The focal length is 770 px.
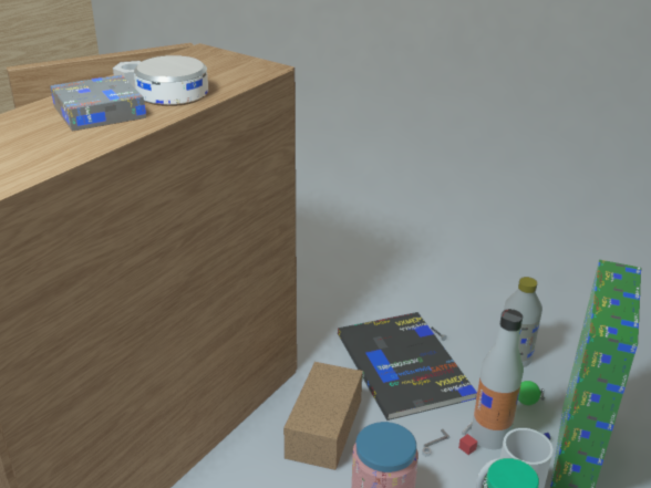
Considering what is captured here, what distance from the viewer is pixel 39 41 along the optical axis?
2071 mm

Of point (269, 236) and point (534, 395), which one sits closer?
point (269, 236)

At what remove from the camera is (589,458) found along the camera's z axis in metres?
1.04

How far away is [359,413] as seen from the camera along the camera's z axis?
1.22 metres

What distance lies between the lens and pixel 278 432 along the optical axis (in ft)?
3.89

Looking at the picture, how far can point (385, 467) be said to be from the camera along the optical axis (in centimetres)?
98.6

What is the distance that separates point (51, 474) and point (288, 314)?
452 mm

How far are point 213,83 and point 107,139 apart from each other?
0.20 meters

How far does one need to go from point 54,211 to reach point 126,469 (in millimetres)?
392

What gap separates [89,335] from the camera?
859 mm

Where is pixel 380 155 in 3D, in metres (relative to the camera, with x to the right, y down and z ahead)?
(0.145, -0.234, 2.050)

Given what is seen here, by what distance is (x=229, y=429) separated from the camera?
3.863ft

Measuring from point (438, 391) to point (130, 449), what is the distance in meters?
0.51

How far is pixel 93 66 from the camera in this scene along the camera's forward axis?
1057mm

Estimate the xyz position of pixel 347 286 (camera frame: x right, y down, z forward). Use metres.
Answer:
(0.043, 0.083, 1.527)

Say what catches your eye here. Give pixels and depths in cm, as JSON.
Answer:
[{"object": "book", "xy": [405, 365], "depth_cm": 130.2}, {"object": "box", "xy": [97, 102], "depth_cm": 84.8}, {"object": "bottle", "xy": [499, 384], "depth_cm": 109.3}]
